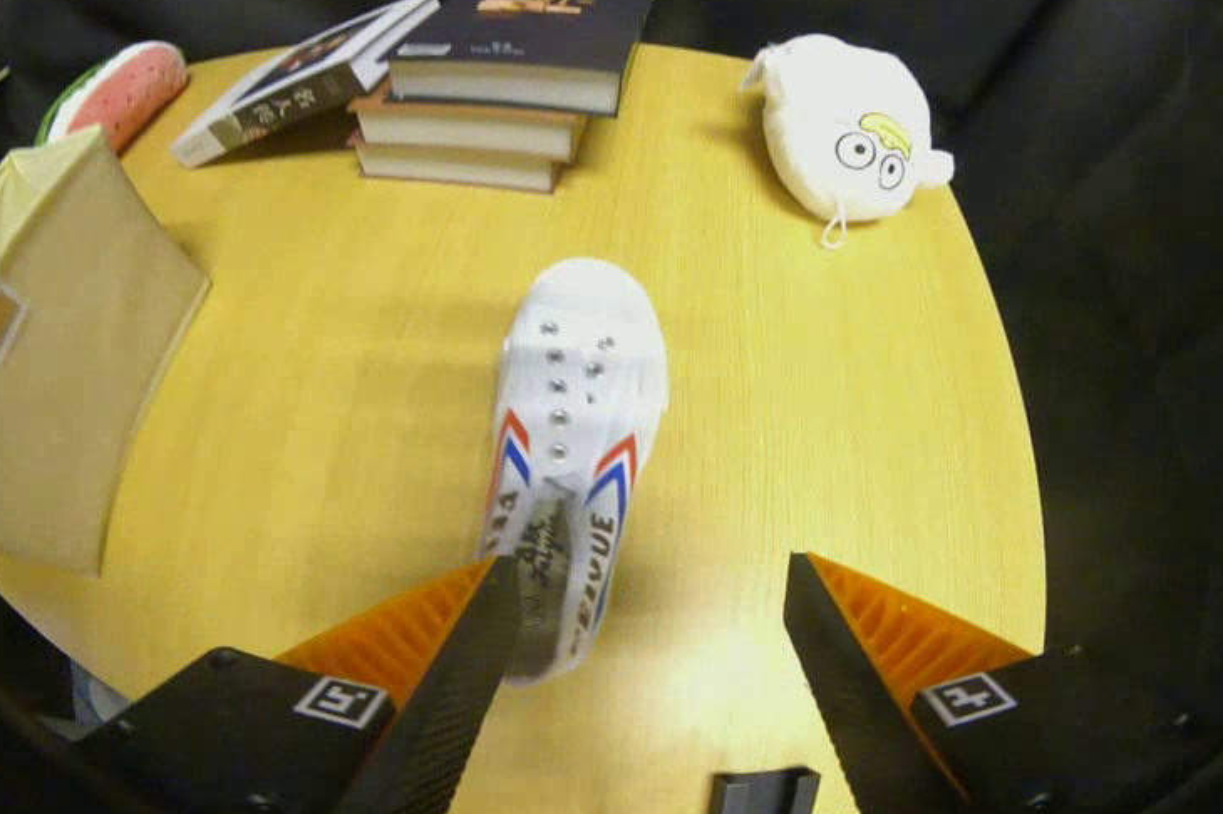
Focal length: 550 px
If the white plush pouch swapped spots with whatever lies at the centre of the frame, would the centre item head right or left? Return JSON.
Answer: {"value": "right"}
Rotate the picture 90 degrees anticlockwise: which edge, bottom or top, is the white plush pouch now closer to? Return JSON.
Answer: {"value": "top"}
